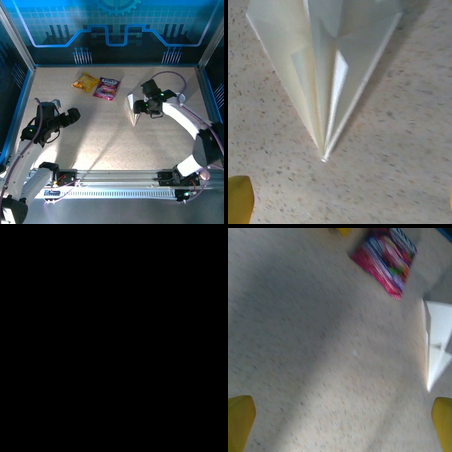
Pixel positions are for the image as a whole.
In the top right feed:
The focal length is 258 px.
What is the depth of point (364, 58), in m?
0.21
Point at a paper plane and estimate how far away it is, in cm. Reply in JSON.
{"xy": [327, 31], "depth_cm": 19.4}
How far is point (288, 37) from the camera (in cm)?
21.6
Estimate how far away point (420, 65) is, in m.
0.20
